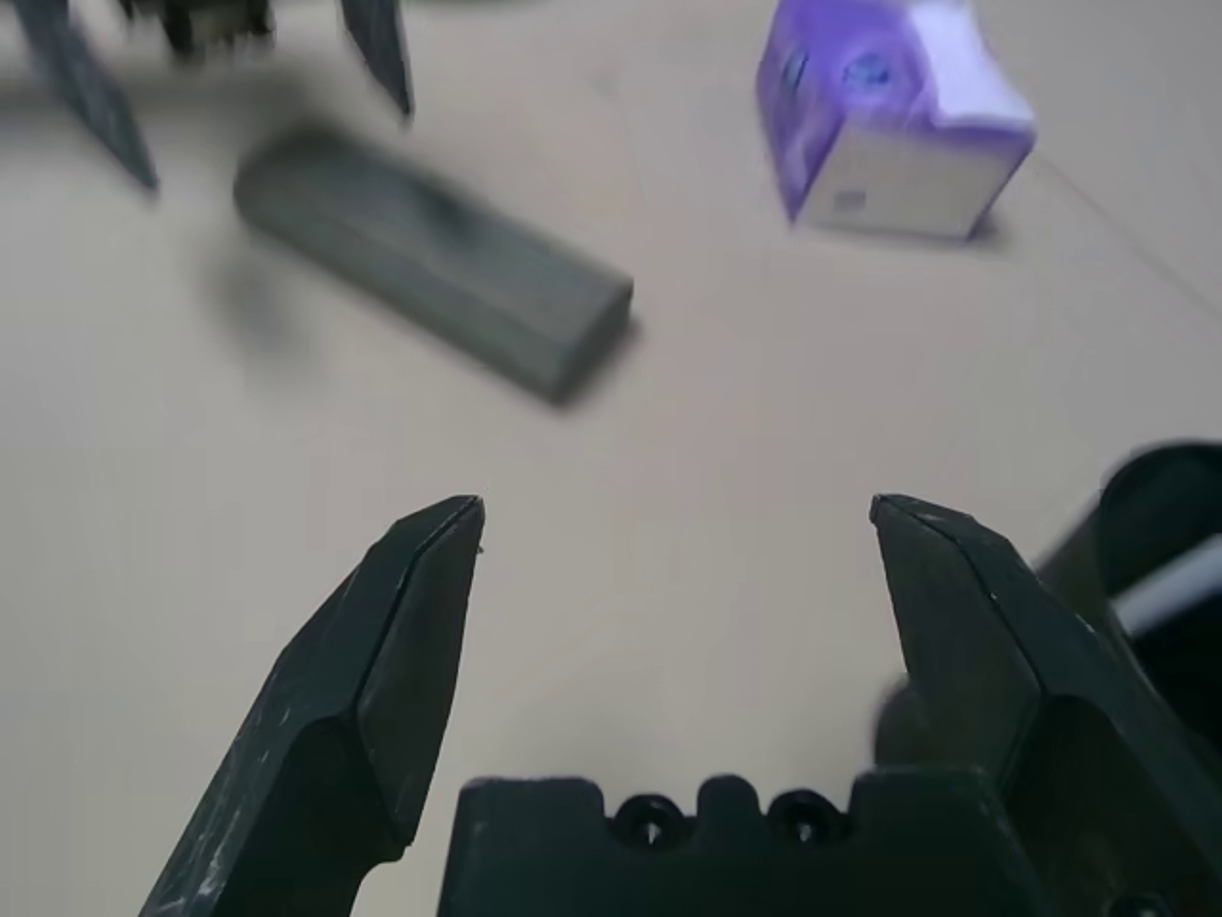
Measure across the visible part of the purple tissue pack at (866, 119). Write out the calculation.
Actual span ≈ 12.4 cm
Opposite edges: (762, 119), (1033, 119)
Span in pixels = 1033 − 762 = 271 px
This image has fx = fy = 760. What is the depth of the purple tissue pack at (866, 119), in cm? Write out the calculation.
Distance from the camera = focal length × actual span / span in pixels = 760 × 12.4 / 271 = 34.8 cm
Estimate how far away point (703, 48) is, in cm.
43.9
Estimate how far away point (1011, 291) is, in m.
0.360
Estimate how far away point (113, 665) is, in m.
0.201
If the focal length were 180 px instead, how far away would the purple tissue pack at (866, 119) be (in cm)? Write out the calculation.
Distance from the camera = focal length × actual span / span in pixels = 180 × 12.4 / 271 = 8.2 cm
